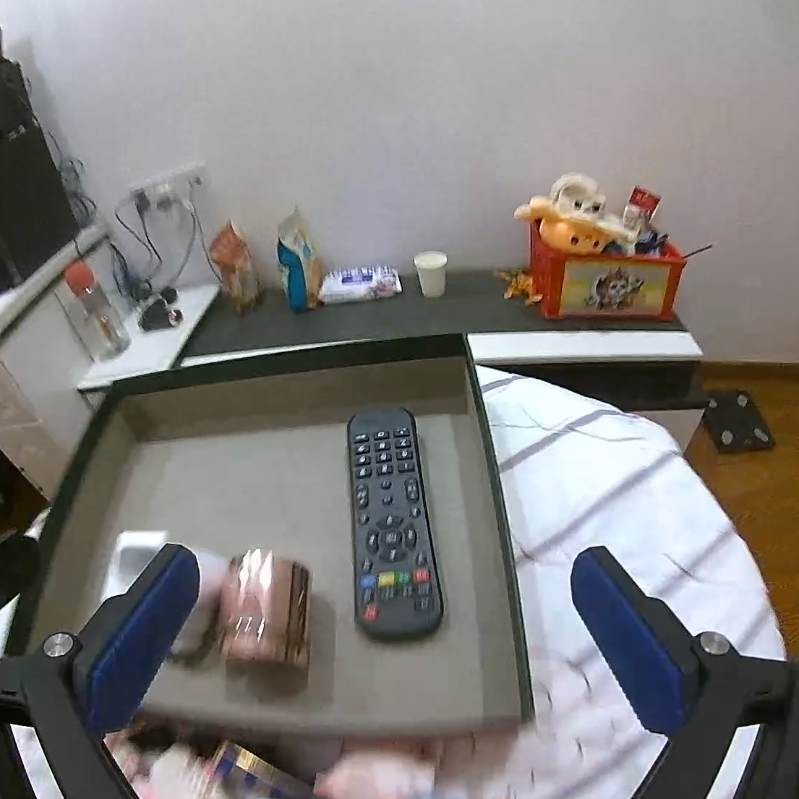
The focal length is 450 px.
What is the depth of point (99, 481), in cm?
28.3
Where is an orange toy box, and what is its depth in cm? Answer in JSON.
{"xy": [577, 285], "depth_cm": 82.9}
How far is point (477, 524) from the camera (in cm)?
24.7
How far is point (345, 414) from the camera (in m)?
0.32
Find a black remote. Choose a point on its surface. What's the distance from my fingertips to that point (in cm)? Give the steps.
Where the fingertips would meet: at (385, 547), depth: about 12.9 cm
Black remote: at (396, 579), depth: about 21.9 cm
Forward = object depth - fingertip depth = 21.9 - 12.9 = 9.0 cm
Right of the fingertips: about 0.6 cm
Down from the fingertips: about 4.3 cm
Total distance = sqrt(forward^2 + right^2 + down^2) = sqrt(9.0^2 + 0.6^2 + 4.3^2) = 10.0 cm
